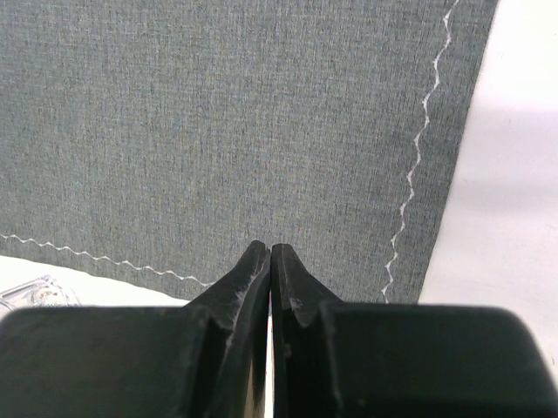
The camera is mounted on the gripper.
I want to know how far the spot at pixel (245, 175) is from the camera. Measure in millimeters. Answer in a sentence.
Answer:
The spot at pixel (245, 175) appears at a camera distance of 248 millimeters.
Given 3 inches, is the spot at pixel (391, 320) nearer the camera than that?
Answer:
yes
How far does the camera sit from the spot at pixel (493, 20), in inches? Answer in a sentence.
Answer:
The spot at pixel (493, 20) sits 7.2 inches from the camera.
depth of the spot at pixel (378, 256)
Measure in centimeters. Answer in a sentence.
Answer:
The spot at pixel (378, 256) has a depth from the camera of 23.5 centimeters.
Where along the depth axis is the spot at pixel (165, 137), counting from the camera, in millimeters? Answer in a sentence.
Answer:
The distance from the camera to the spot at pixel (165, 137) is 259 millimeters.
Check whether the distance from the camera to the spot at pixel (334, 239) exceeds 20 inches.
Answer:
no
